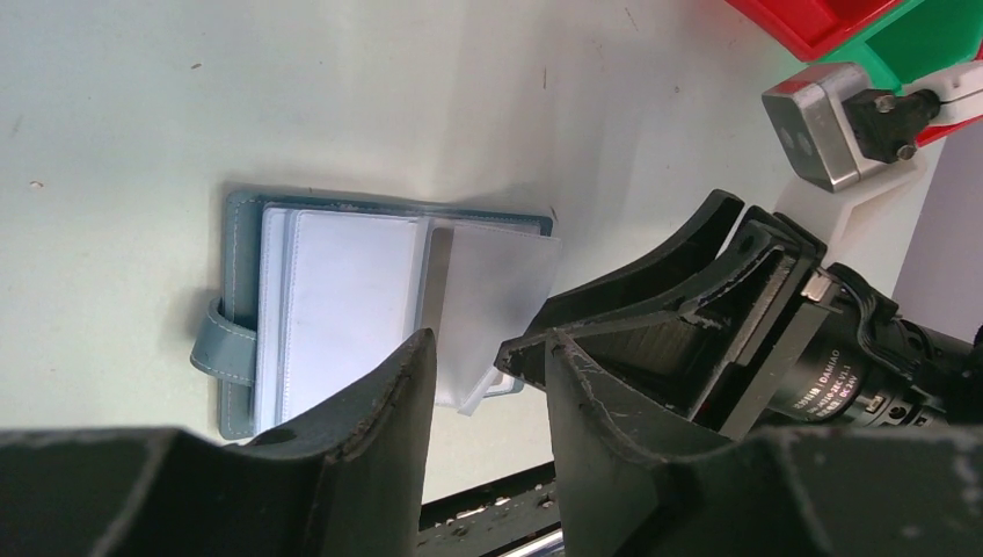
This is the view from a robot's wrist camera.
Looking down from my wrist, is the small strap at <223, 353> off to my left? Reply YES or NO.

YES.

